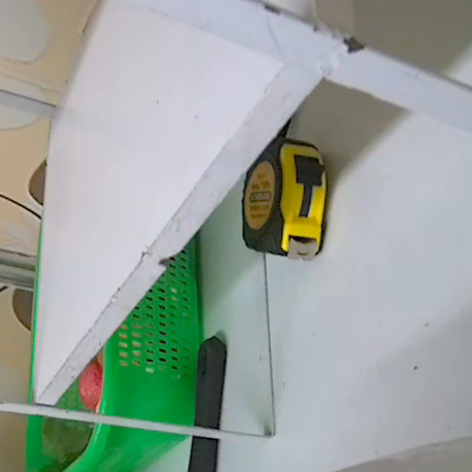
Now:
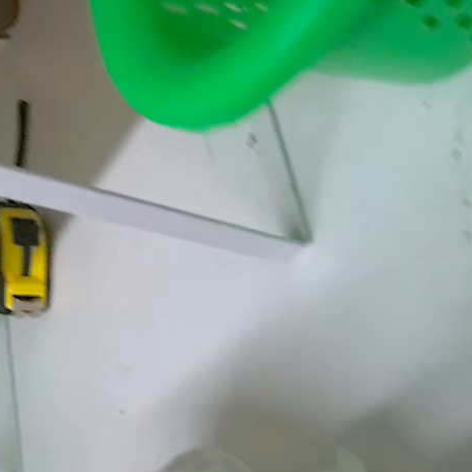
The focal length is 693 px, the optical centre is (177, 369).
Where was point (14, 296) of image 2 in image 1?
[291, 236]
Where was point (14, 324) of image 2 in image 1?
[276, 266]
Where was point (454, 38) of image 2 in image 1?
out of view
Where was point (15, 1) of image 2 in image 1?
out of view
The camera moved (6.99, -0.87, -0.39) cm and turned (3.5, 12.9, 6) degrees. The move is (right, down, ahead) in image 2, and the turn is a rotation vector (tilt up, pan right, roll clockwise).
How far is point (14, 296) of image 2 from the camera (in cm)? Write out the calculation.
Same point in image 1: (291, 236)
Lens distortion: small, but non-square pixels can throw off triangulation
Depth ≈ 44.2 cm
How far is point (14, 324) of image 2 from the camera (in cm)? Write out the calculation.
Same point in image 1: (276, 266)
Lens distortion: small, but non-square pixels can throw off triangulation
Depth ≈ 50.5 cm
